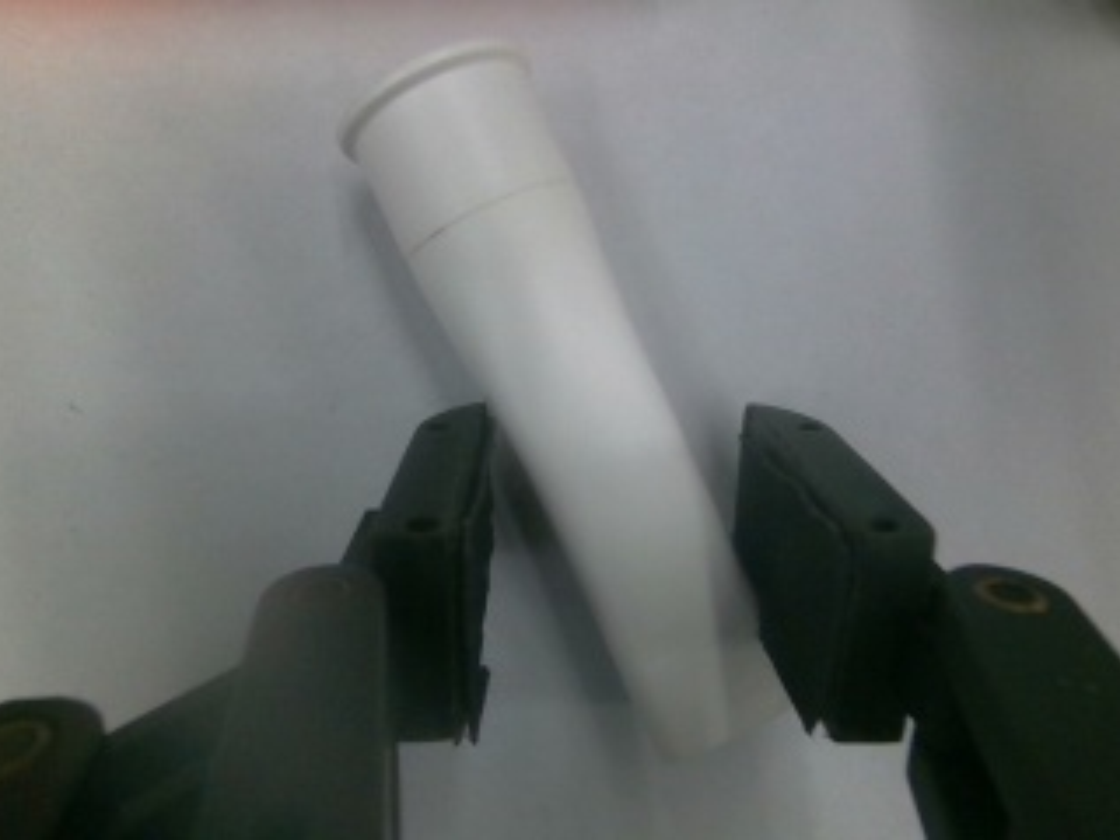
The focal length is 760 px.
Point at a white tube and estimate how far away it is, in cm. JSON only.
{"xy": [449, 145], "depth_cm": 8.7}
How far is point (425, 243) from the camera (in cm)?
9.3
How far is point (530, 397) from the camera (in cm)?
9.1
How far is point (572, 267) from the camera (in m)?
0.090
